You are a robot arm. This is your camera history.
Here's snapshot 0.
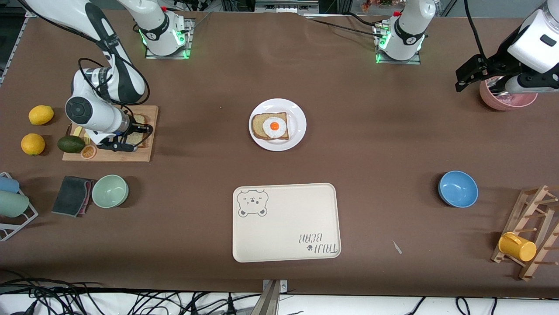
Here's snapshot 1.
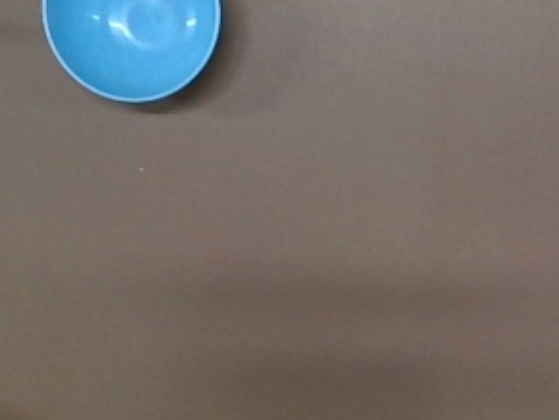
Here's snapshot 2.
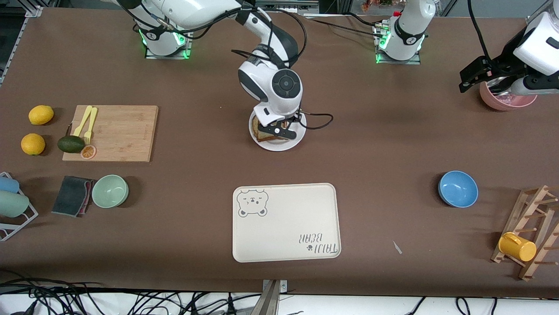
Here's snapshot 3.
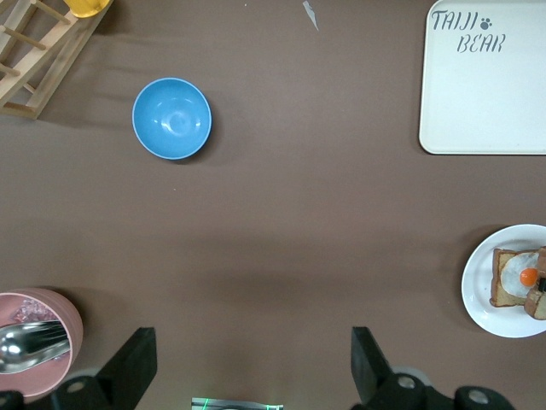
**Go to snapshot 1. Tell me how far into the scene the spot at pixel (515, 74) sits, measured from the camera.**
59.5 centimetres.

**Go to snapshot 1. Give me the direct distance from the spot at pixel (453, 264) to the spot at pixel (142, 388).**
29.4 centimetres.

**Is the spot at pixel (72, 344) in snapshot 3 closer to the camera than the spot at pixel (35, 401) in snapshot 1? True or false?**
True.

